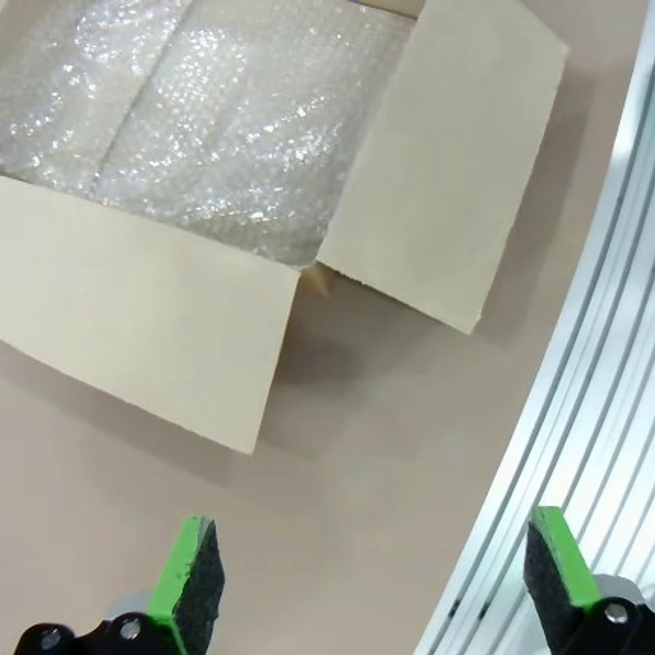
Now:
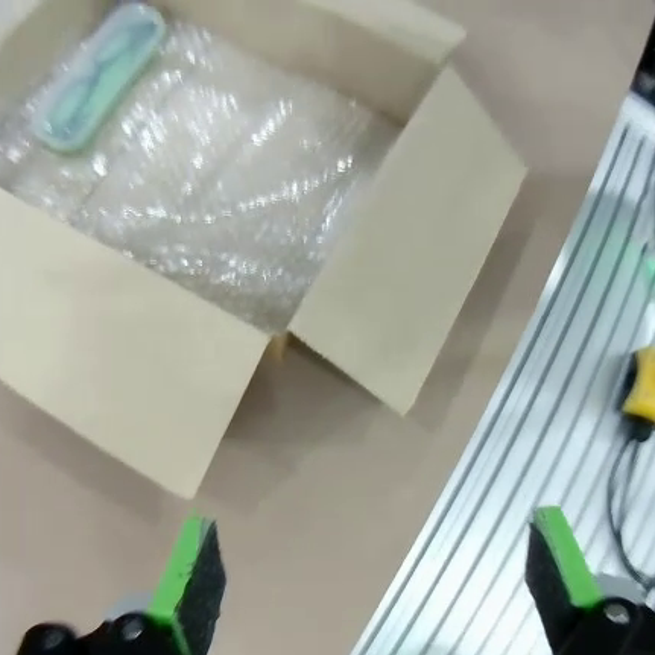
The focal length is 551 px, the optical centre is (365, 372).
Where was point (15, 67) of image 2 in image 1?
[2, 57]
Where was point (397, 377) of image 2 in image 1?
[454, 293]
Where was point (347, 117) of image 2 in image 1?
[358, 24]
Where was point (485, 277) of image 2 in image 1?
[542, 164]
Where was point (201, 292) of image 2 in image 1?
[228, 237]
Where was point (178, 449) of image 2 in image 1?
[231, 404]
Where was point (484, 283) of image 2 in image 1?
[541, 171]
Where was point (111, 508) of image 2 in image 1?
[181, 473]
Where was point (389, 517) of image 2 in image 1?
[472, 442]
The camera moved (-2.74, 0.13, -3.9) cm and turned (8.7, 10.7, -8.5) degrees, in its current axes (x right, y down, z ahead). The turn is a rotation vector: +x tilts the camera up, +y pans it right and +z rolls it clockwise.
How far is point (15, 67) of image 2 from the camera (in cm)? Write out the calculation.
Match in image 1: (2, 57)
Lens distortion: too large to triangulate
Estimated depth ≈ 37.1 cm
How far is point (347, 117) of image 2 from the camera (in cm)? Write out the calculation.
Match in image 1: (358, 24)
Lens distortion: too large to triangulate
Estimated depth ≈ 45.8 cm
